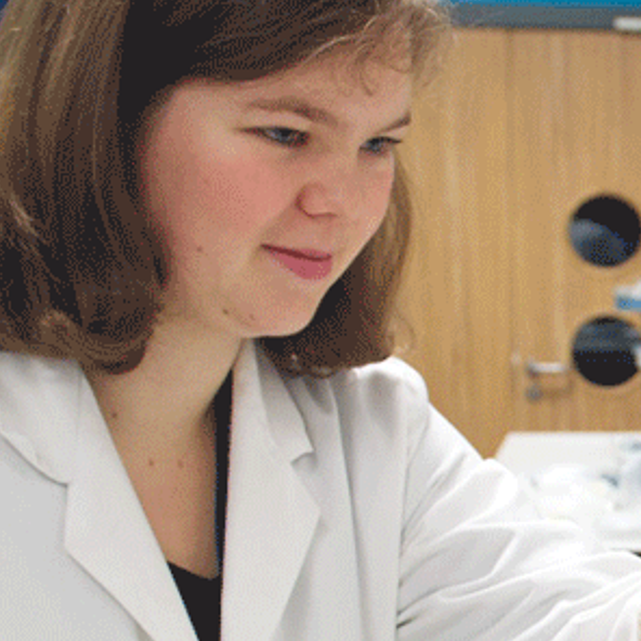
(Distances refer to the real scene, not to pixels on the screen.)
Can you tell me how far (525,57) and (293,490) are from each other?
14.3 feet

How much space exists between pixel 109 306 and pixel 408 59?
11.1 inches

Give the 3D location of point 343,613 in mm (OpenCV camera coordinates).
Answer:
(17, 231, 1075)

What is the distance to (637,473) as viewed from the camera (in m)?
3.02

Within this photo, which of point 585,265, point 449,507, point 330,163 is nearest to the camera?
point 330,163

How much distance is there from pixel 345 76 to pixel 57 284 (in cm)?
25

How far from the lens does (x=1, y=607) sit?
0.90m

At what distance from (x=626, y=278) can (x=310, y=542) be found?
14.0 ft

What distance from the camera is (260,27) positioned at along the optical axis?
3.09ft

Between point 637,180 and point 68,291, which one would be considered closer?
point 68,291

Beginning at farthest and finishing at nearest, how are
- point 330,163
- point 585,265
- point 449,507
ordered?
point 585,265 > point 449,507 > point 330,163

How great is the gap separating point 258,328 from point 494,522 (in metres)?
0.28

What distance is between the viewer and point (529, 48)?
523 centimetres

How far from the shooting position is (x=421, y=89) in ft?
3.63

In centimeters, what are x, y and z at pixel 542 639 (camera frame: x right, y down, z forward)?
(18, 25, 107)

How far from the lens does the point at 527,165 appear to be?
5.23 m

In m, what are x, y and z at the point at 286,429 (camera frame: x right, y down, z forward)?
(-0.03, 0.09, 1.13)

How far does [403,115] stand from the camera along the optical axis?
1.03 m

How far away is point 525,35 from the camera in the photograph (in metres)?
5.23

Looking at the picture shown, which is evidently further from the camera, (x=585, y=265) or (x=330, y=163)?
(x=585, y=265)

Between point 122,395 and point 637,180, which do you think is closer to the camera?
point 122,395

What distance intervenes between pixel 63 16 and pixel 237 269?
0.69ft

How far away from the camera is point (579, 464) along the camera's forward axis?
3.44 m
